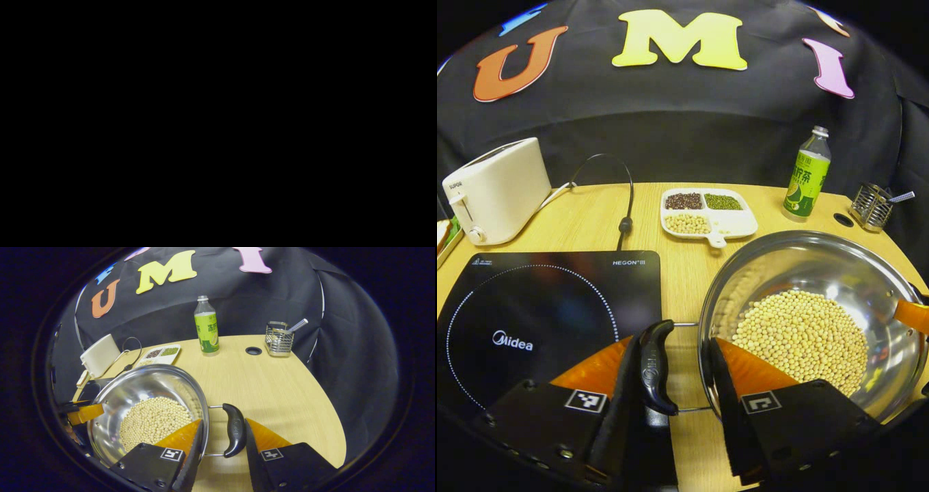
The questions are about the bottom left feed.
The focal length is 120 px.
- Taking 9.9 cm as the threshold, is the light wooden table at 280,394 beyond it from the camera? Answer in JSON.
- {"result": true}
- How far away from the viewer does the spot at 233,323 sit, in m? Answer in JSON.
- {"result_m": 0.586}
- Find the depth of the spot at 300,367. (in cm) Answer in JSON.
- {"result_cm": 29.5}
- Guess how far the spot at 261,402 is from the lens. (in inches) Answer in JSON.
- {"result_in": 8.6}
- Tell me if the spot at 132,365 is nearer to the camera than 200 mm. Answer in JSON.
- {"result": false}
